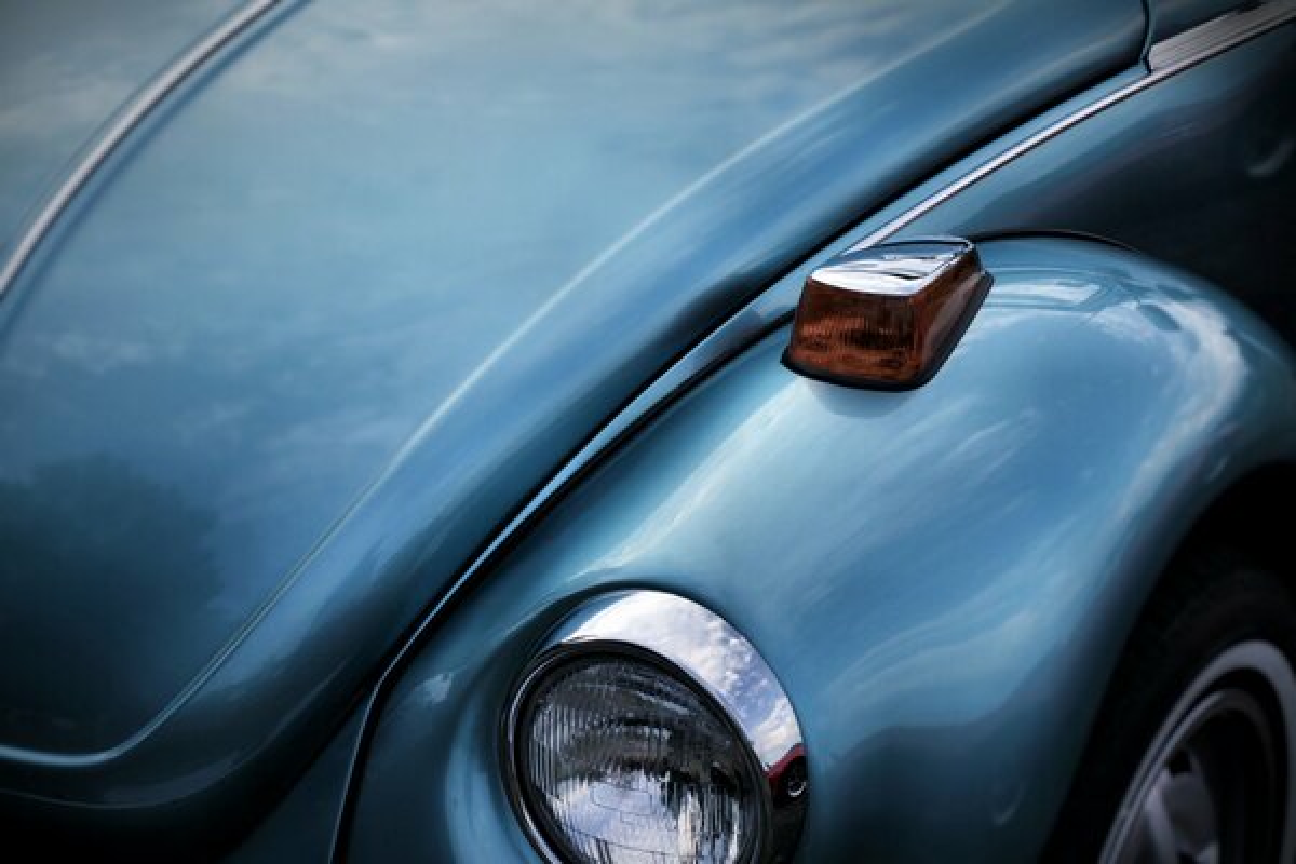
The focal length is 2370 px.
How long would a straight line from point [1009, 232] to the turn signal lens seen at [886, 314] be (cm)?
22.2 cm.
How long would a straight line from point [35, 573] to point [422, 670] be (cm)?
25.0 cm.
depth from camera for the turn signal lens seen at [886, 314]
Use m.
1.348 m.
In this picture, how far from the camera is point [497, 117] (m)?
1.567 m.
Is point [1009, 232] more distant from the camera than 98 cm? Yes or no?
Yes.
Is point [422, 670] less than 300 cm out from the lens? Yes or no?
Yes.
